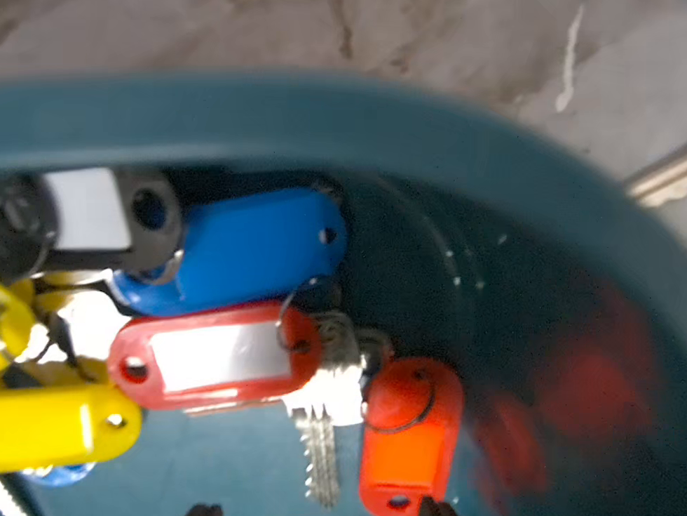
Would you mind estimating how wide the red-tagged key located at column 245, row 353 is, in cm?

approximately 2.0 centimeters

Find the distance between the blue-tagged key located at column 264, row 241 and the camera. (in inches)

approximately 3.8 inches

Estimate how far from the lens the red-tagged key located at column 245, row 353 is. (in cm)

approximately 10.5 centimeters

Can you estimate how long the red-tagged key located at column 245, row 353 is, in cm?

approximately 4.8 centimeters

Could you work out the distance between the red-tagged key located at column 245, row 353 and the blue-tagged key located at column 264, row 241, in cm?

approximately 2.5 centimeters

